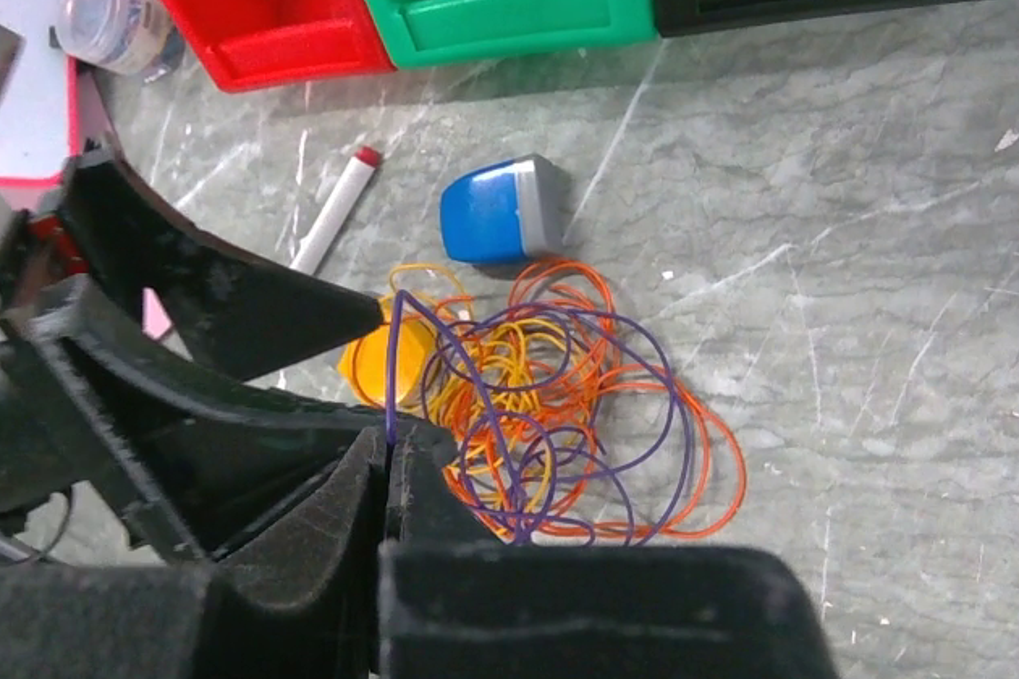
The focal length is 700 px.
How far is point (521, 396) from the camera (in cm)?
31.8
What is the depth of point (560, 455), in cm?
31.8
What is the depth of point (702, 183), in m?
0.286
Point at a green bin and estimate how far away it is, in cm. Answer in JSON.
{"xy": [448, 16], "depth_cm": 29.6}
